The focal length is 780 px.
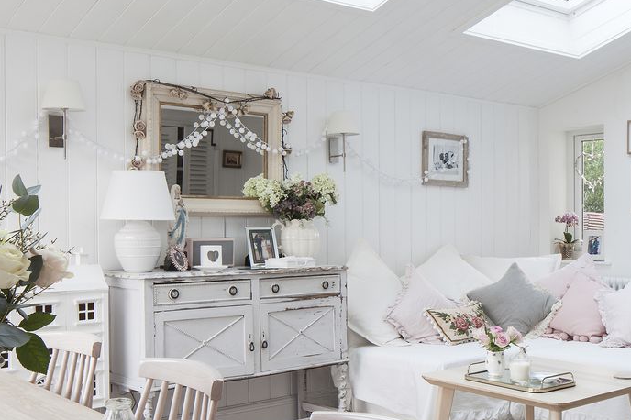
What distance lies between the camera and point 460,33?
4.66 meters

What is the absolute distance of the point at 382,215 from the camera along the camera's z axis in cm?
512

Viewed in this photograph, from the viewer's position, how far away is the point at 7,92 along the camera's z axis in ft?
12.3

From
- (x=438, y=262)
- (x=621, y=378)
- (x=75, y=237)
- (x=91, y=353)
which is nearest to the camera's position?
(x=91, y=353)

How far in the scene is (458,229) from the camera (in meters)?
5.58

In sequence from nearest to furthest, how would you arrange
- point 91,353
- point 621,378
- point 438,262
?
point 91,353 → point 621,378 → point 438,262

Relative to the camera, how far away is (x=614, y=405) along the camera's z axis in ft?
12.8

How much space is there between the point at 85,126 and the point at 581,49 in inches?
131

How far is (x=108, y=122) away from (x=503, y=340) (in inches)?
87.3

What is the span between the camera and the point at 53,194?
12.6 ft

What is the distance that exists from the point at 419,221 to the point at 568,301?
114 cm

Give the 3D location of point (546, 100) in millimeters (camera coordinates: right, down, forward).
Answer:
(1794, -851, 6022)

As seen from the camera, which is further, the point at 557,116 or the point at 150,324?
the point at 557,116

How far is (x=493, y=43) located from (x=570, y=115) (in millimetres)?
1390

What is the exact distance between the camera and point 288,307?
408 cm

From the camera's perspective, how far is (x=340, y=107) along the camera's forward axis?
493cm

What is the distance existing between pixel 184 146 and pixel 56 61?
2.44 ft

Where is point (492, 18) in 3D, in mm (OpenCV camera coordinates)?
(1116, -1203, 4932)

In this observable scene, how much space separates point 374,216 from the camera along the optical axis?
16.6 ft

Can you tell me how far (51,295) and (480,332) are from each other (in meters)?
2.43

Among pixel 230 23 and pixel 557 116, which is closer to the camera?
pixel 230 23

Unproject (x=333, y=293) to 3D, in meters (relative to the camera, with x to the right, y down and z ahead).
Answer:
(0.10, 0.46, 4.29)
